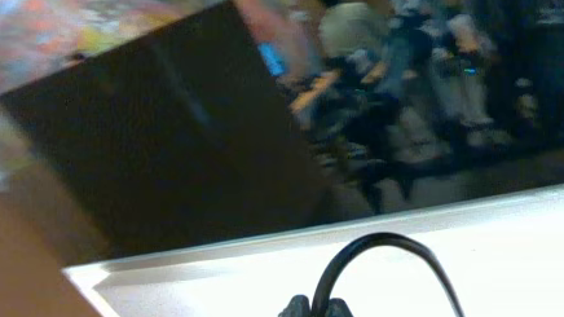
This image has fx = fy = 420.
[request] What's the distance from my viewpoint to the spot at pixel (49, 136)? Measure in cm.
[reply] 93.6 centimeters
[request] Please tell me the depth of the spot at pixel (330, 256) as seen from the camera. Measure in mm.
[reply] 527 millimeters
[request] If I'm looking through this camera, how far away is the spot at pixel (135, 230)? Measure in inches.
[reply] 38.4 inches
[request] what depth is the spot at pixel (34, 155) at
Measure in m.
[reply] 0.933 meters
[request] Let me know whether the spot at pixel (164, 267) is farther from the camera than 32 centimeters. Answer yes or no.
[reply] yes
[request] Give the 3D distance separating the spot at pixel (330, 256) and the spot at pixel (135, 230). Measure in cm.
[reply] 59.6 centimeters
